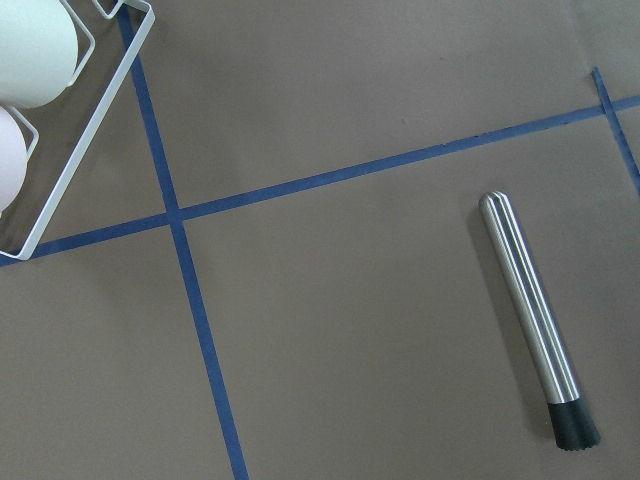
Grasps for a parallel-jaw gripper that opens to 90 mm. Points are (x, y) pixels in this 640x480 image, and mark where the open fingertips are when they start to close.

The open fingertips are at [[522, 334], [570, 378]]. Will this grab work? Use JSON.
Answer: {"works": false, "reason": "too_narrow"}

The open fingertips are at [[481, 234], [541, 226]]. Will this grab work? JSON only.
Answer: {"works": false, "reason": "off_balance"}

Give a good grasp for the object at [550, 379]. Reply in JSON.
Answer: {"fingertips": [[504, 322], [557, 305]]}

